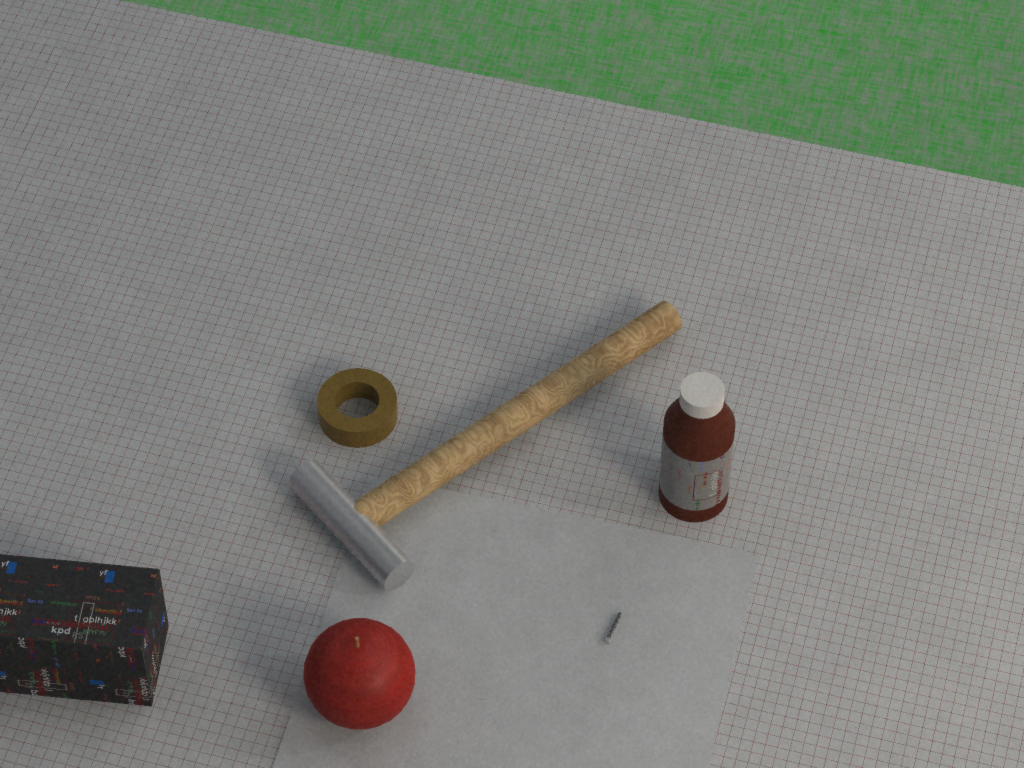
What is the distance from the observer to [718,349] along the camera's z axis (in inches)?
86.91

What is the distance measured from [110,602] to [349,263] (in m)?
0.383

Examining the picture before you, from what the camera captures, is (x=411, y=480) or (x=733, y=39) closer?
(x=411, y=480)

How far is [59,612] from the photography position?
6.508ft

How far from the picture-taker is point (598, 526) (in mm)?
2112

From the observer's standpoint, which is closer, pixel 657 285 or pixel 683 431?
pixel 683 431

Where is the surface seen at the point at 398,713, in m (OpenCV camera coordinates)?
(-0.075, 0.218, 1.994)

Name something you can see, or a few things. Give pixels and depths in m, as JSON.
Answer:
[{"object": "hammer", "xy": [467, 449], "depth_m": 2.122}]

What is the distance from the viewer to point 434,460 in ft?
6.936

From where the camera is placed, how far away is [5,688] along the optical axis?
2.025 m

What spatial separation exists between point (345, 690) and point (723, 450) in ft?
1.018

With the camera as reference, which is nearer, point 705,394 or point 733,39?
point 705,394

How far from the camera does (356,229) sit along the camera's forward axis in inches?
89.57

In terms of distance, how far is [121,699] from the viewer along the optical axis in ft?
6.628

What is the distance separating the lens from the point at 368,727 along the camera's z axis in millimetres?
1987

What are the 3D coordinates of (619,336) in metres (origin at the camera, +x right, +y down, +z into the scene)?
(0.078, -0.034, 2.181)

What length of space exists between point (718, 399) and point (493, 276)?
28.4 cm

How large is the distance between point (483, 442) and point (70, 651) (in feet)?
1.104
